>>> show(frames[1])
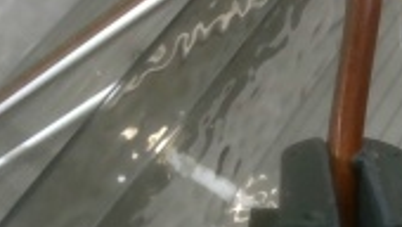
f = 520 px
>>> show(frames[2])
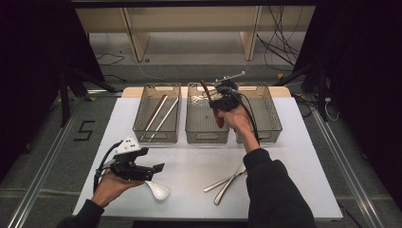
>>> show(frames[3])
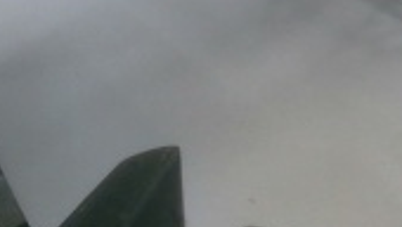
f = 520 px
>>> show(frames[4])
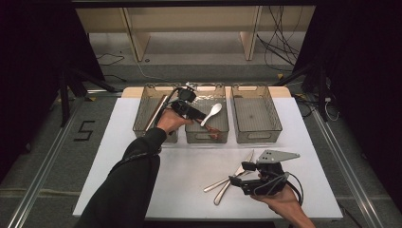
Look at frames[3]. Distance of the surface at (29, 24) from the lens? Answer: 44.7 centimetres.
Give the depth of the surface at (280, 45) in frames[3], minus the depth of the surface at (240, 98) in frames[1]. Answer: 8.9 centimetres.
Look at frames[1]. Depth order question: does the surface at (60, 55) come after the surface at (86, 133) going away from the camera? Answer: Yes.
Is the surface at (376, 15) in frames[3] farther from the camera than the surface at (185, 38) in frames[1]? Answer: Yes.
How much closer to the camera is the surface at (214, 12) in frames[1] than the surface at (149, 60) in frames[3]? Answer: 10.7 centimetres.
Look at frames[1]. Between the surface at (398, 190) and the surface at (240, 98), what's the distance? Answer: 15.5 centimetres.
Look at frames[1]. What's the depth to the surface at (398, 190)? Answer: 7.8 centimetres.
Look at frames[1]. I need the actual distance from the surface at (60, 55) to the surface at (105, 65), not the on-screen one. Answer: 3.0 centimetres.
